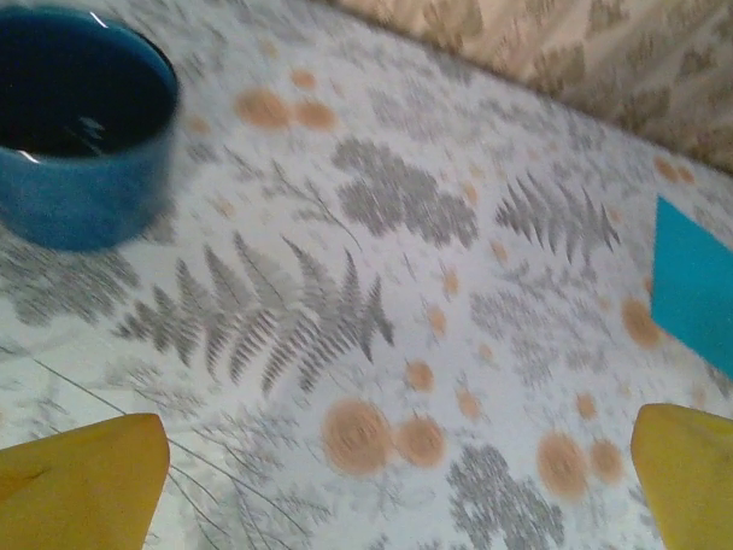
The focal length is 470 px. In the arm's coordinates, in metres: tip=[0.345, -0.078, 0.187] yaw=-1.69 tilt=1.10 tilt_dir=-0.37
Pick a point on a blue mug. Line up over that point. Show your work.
Blue mug: pixel (89, 92)
Spot straight below the gripper: (244, 514)
Offset right in the image: about -0.115 m
Offset up in the image: about 0.174 m
Image right, in the arm's axes = (cos(yaw), sin(yaw)) = (cos(-1.69), sin(-1.69)) = (-0.119, -0.993)
Image up, in the arm's axes = (-sin(yaw), cos(yaw)) = (0.993, -0.119)
Move = offset right * image right + offset up * image up = -0.115 * (-0.119, -0.993) + 0.174 * (0.993, -0.119) = (0.186, 0.093) m
New position = tip + move = (0.345, -0.078) + (0.186, 0.093) = (0.531, 0.015) m
Distance to move = sqrt(0.186^2 + 0.093^2) = 0.208 m
Lined up to begin with (within 0.02 m)? 0.208 >= 0.02, so no
